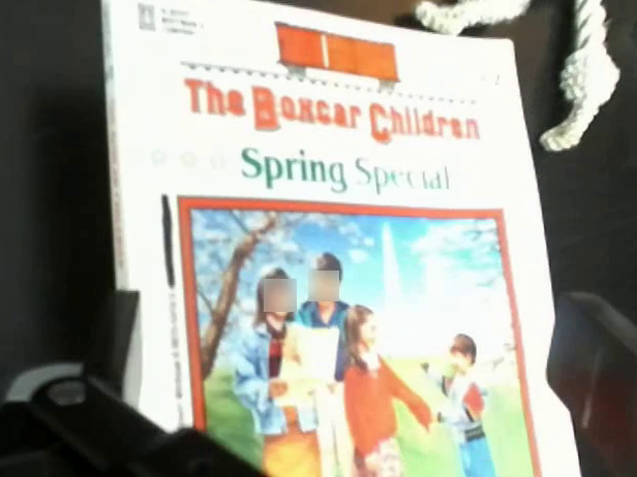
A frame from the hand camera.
Depth to pixel (541, 137), please. Give it in mm. No need to be exact. Digits only. -> 333
What's the depth of the top book at (345, 229) in this frame in mm? No need to be exact. Digits only. -> 207
Range to pixel (415, 297) in mm? No need to be exact. Digits only. -> 216
Find which of pixel (450, 347) and pixel (221, 276) lies farther from the camera. -> pixel (450, 347)
